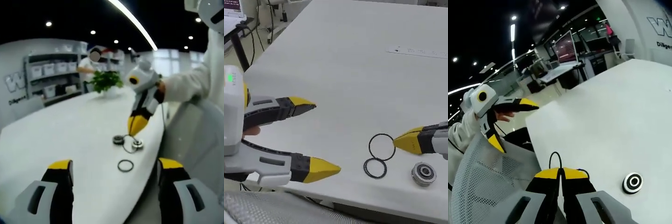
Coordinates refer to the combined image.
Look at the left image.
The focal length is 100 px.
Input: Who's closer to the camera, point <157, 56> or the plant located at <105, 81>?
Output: plant located at <105, 81>
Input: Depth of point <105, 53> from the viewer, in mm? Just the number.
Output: 3403
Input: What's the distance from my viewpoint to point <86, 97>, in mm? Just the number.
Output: 1225
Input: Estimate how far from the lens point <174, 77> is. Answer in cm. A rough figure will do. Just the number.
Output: 26
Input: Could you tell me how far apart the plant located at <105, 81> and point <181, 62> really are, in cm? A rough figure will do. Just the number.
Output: 509
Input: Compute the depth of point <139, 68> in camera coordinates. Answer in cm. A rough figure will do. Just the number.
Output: 23
